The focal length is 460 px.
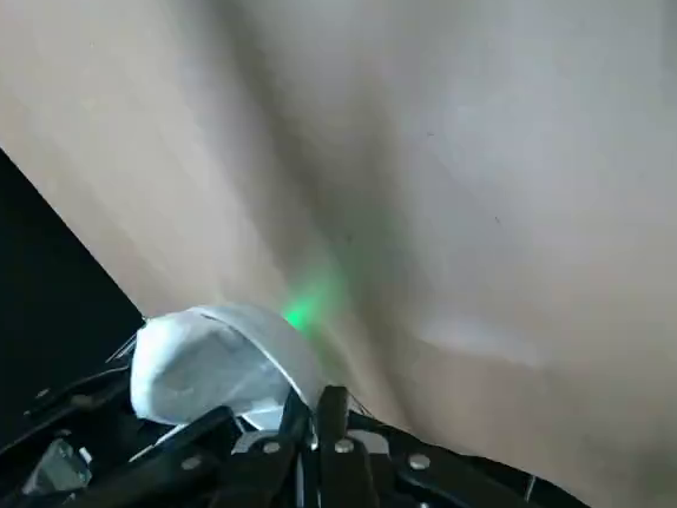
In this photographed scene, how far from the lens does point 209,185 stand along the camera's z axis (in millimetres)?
684

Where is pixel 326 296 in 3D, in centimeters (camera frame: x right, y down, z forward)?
(-1.9, 6.6, 71.1)

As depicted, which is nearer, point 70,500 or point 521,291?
point 70,500

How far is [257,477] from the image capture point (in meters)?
0.096

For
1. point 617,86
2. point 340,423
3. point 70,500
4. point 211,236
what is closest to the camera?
point 70,500

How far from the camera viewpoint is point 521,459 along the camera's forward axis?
27.88 inches

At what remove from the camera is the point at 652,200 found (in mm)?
337

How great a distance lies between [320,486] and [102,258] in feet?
4.420

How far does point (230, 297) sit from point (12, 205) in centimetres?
74.1

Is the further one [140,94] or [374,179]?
[140,94]

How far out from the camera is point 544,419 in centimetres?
60.4

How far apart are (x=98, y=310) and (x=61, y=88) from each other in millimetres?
832

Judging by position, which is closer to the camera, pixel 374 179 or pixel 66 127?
pixel 374 179

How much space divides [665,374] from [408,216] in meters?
0.297

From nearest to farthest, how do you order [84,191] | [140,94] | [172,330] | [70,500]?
[70,500] < [172,330] < [140,94] < [84,191]

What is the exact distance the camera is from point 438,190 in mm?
447

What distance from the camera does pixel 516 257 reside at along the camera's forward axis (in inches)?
17.58

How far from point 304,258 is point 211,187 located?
0.579 ft

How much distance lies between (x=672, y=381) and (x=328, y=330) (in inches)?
19.17

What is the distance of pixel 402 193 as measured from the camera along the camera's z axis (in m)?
0.476

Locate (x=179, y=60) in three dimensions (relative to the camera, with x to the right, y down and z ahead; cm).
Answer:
(-18.6, -22.8, 53.4)

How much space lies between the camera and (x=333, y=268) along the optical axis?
64.6cm

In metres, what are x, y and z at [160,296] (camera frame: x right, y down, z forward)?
(-0.464, 0.111, 1.200)
